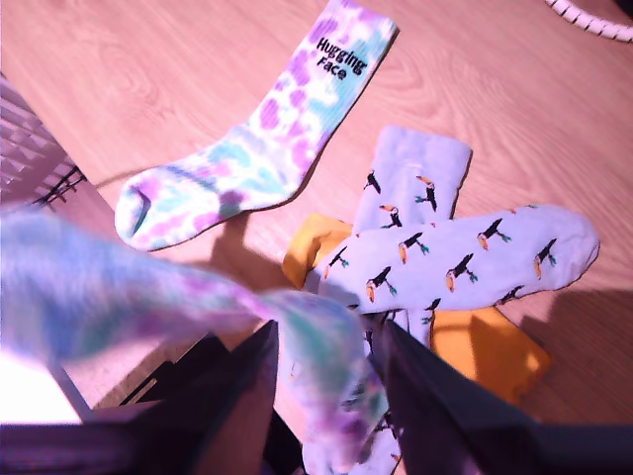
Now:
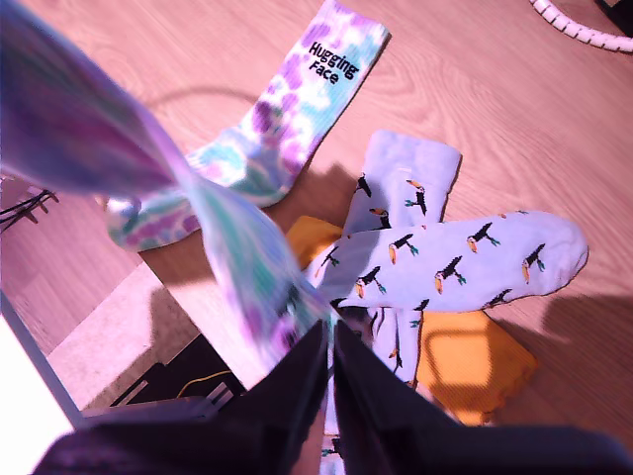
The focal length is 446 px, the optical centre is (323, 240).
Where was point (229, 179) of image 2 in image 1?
[238, 177]
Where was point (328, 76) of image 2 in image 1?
[336, 72]
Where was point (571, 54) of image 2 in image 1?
[583, 47]
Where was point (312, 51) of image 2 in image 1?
[319, 47]
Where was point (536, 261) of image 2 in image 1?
[548, 257]
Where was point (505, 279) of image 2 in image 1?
[517, 275]
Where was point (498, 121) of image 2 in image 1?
[509, 115]
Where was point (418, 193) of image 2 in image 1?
[428, 189]
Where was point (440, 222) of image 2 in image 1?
[450, 218]
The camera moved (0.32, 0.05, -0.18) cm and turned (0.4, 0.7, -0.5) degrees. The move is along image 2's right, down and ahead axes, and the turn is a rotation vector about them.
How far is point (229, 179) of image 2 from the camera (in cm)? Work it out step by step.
Same point in image 1: (238, 177)
Lens distortion: small
With the camera's turn undone = (238, 177) rotated by (-0.4, -0.7, 0.5) degrees = (233, 179)
Disparity in x = 233 - 229 = 4 px, too small to triangulate
Depth ≈ 40.1 cm
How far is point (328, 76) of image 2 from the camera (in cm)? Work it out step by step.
Same point in image 1: (336, 72)
Lens distortion: small
With the camera's turn undone = (336, 72) rotated by (-0.4, -0.7, 0.5) degrees = (332, 76)
Disparity in x = 332 - 328 = 4 px, too small to triangulate
Depth ≈ 40.7 cm
